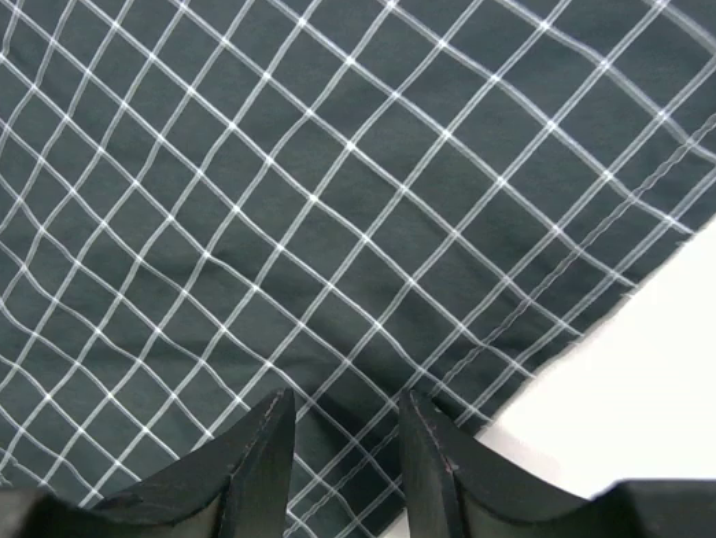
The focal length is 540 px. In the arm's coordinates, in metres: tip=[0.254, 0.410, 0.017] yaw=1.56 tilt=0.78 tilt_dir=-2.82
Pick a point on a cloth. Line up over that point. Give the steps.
Cloth: at (189, 206)
Going straight down, the gripper lands at: (351, 395)
Gap right in the picture ~ -0.049 m
Gap up in the picture ~ 0.054 m
Picture right, in the arm's axes = (cos(yaw), sin(yaw)) = (cos(1.56), sin(1.56)) = (0.011, 1.000)
Picture up, in the arm's axes = (-sin(yaw), cos(yaw)) = (-1.000, 0.011)
Move = gap right * picture right + gap up * picture up = -0.049 * (0.011, 1.000) + 0.054 * (-1.000, 0.011) = (-0.055, -0.048) m
Target = tip + move = (0.254, 0.410) + (-0.055, -0.048) = (0.199, 0.362) m
Distance to move = sqrt((-0.055)**2 + (-0.048)**2) = 0.073 m
Lined up before moving (within 0.02 m)? 0.073 >= 0.02, so no
